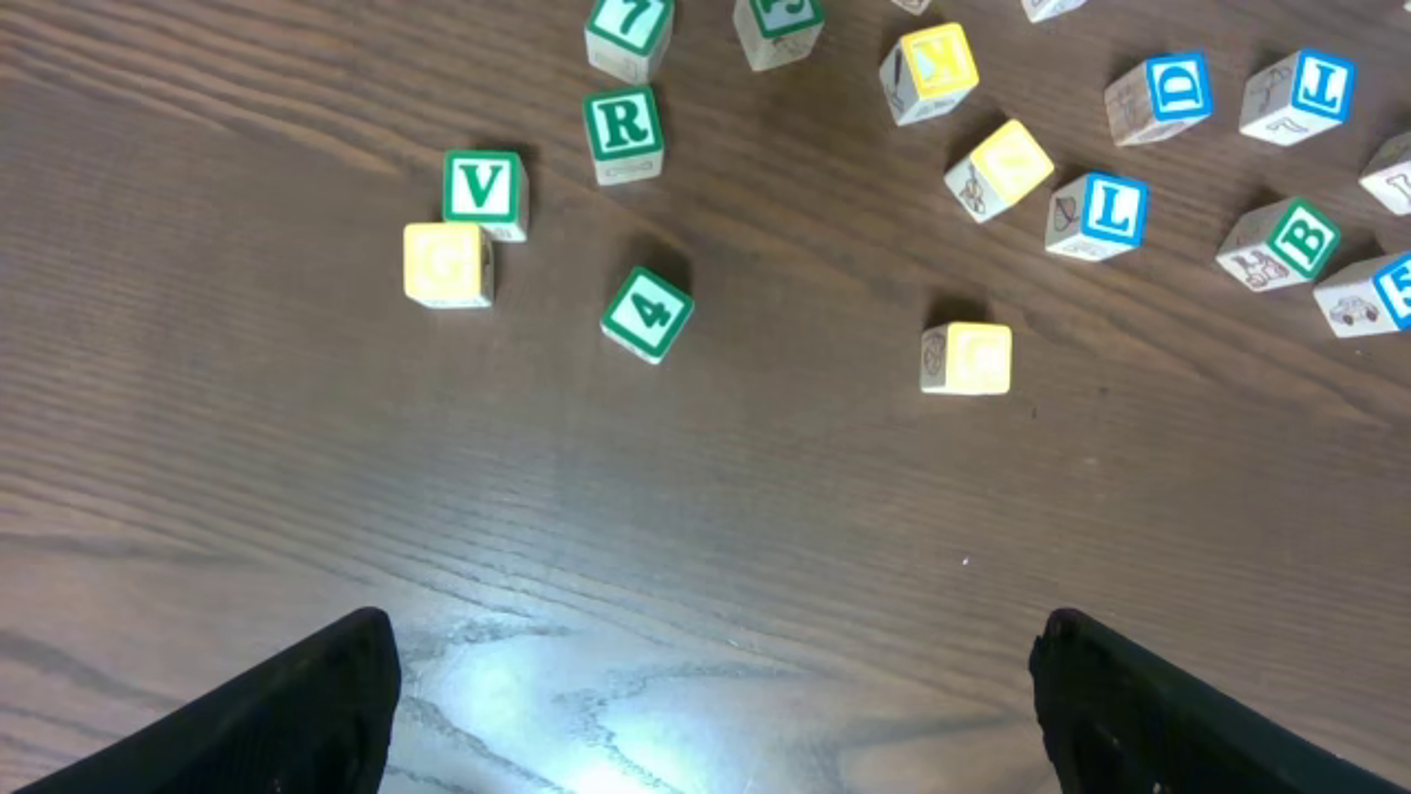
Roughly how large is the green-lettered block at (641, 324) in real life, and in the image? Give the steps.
Actual size ≈ 3.2 cm
Opposite edges: (626, 348), (668, 283)
Size in the image = sqrt((668 - 626)^2 + (348 - 283)^2) = 77 px
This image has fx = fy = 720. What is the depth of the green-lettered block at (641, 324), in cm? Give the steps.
Depth = focal length * actual size / size in the image = 720 * 3.2 / 77 = 29.9 cm
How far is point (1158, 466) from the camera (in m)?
0.354
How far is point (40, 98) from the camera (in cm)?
30.6
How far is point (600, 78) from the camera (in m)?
0.331
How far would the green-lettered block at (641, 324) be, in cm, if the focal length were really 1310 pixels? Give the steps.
Depth = focal length * actual size / size in the image = 1310 * 3.2 / 77 = 54.4 cm
